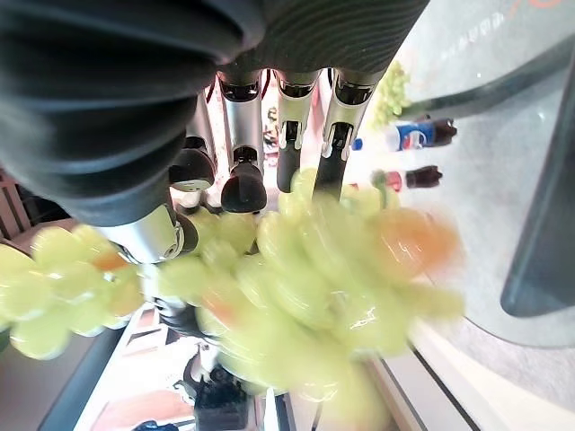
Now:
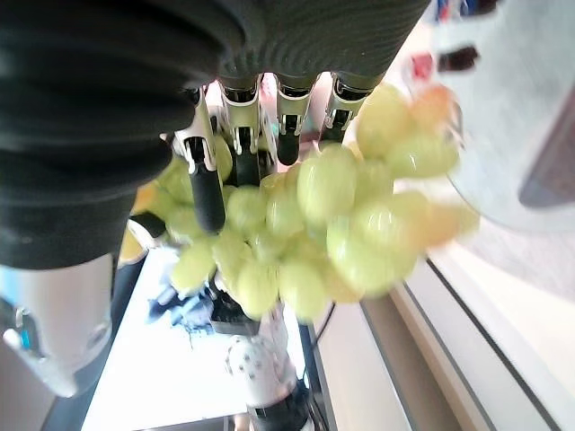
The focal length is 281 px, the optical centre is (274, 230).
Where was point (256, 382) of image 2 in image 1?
out of view
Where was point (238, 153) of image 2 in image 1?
moved
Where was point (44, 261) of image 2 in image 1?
on the gripper
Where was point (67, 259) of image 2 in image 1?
on the gripper
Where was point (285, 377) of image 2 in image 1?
out of view
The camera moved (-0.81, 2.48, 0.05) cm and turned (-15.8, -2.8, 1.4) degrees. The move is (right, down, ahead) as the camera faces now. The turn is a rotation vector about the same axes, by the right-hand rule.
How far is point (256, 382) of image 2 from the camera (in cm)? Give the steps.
In image 1: out of view, so can't triangulate
Estimated depth ≈ 25.6 cm
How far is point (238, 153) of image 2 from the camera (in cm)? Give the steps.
In image 1: it moved, so can't triangulate
Estimated depth ≈ 15.2 cm
